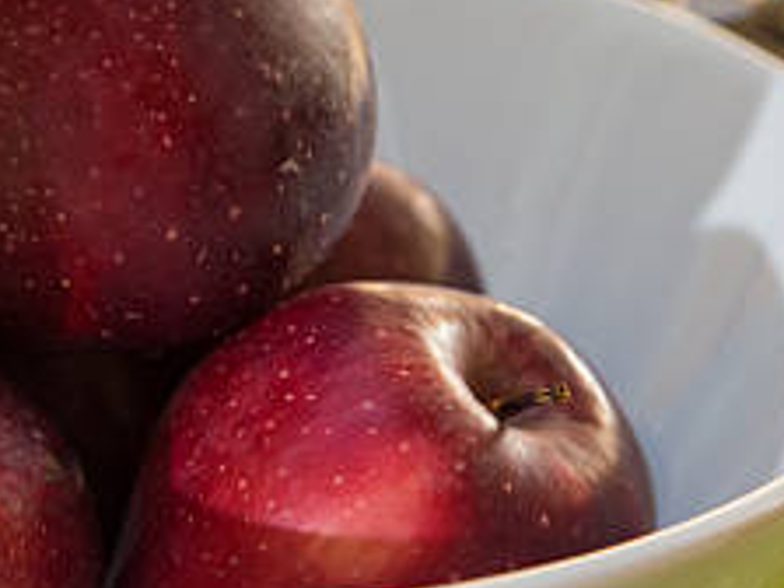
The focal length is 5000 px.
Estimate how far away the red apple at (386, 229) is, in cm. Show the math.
Opposite edges: (309, 282), (481, 282)
Actual size ≈ 2.3 cm
Apparent size = 481 − 309 = 172 px
Distance = focal length × actual size / apparent size = 5000 × 2.3 / 172 = 66.9 cm
